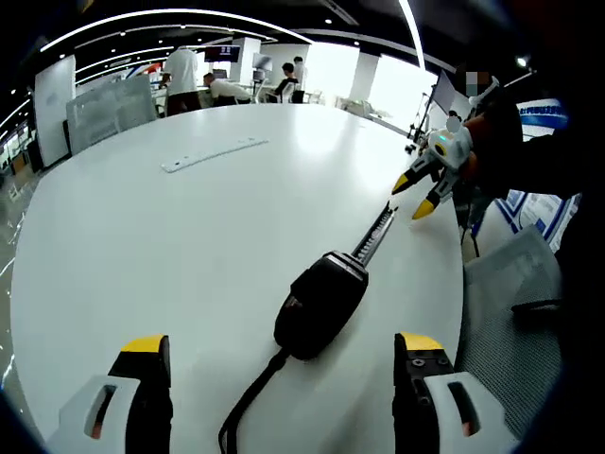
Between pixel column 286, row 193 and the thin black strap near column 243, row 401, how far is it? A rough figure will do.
0.31 m

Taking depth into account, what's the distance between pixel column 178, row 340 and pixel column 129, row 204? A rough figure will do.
0.25 m

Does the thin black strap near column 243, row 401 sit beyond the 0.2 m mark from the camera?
No

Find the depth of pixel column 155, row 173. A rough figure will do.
0.33 m

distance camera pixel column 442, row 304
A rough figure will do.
0.23 m

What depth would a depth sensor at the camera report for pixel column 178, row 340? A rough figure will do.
0.15 m

